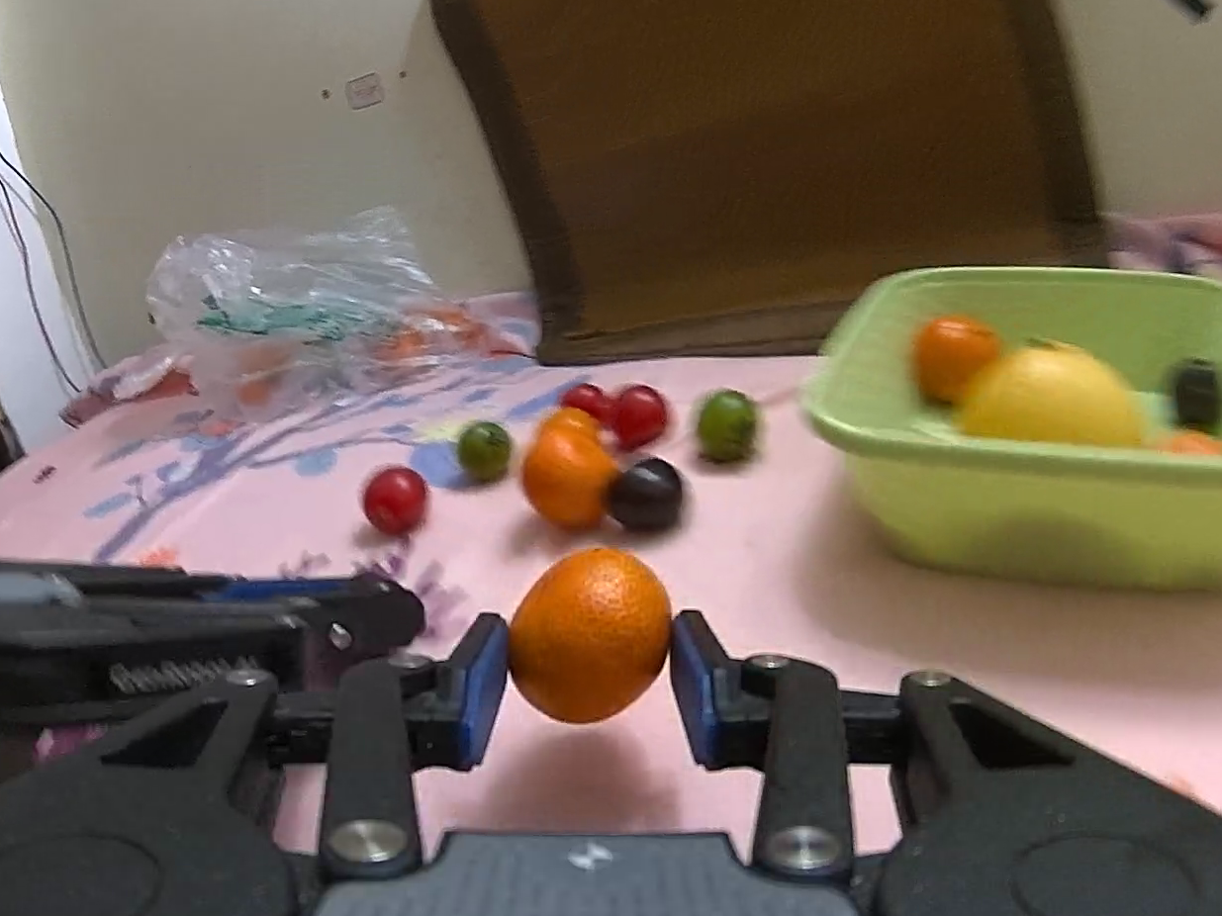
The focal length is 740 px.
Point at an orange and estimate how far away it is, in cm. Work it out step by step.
Position in the image: (591, 635)
Edges: (531, 705), (650, 569)
Apparent size = sqrt((650 - 531)^2 + (705 - 569)^2) = 181 px
Actual size: about 3.6 cm
Distance from the camera = focal length * actual size / apparent size = 740 * 3.6 / 181 = 14.7 cm
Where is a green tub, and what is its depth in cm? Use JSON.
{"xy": [1069, 514], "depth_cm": 16.5}
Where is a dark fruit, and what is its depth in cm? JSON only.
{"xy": [1197, 396], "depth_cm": 21.1}
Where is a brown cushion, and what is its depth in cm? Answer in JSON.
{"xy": [762, 109], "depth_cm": 40.5}
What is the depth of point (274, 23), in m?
0.50
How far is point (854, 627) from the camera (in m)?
0.20
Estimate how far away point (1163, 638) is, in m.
0.15
